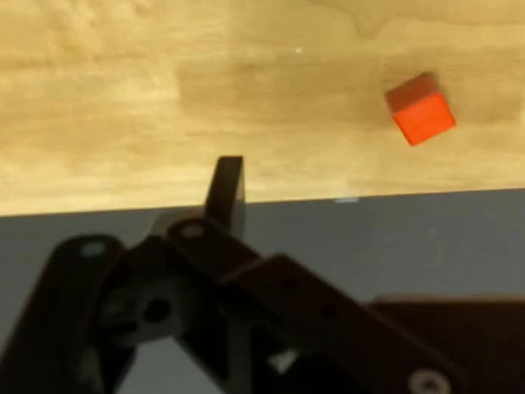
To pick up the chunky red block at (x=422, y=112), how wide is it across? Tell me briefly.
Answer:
4 centimetres
